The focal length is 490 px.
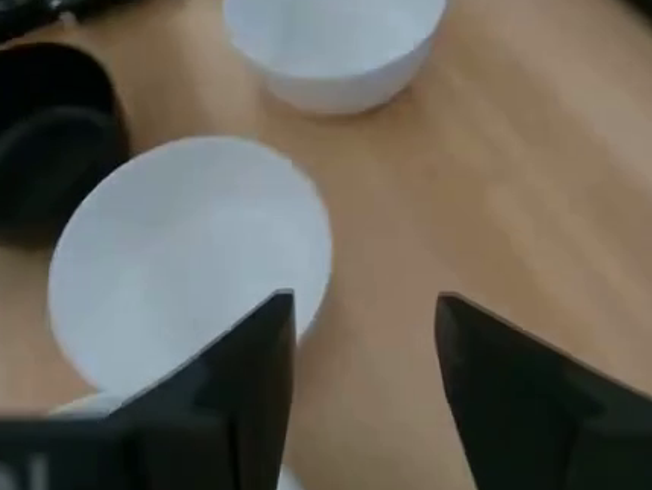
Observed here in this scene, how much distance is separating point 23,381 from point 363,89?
0.285m

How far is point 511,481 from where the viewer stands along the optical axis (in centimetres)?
7.3

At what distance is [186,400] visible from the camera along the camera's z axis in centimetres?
6.2

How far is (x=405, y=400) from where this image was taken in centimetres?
27.5

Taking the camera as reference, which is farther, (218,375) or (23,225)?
(23,225)

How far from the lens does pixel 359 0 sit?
14.98 inches

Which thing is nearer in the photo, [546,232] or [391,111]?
[546,232]

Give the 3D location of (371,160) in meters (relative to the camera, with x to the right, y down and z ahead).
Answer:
(0.032, -0.059, 0.345)

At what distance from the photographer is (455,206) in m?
0.323

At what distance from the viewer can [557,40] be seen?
37.3 cm

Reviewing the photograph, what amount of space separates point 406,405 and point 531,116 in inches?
8.59

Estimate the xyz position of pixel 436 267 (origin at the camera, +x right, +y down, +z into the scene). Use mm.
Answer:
(69, 14, 307)

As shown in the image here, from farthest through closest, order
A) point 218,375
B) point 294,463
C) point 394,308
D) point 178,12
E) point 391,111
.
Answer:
point 178,12 > point 391,111 > point 394,308 > point 294,463 > point 218,375

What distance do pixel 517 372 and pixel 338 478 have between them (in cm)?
22.0

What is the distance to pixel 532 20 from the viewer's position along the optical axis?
15.12 inches

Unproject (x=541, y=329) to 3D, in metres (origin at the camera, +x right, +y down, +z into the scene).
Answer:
(0.125, 0.049, 0.284)

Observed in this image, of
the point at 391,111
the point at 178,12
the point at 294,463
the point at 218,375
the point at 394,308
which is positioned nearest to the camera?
the point at 218,375

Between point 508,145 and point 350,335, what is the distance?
171mm

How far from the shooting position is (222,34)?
411mm

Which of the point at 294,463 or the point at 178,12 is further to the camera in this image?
the point at 178,12

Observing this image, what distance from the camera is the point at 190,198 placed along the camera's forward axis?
12.44 inches

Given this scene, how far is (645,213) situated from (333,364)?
0.709ft

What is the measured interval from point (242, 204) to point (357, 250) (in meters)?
0.080
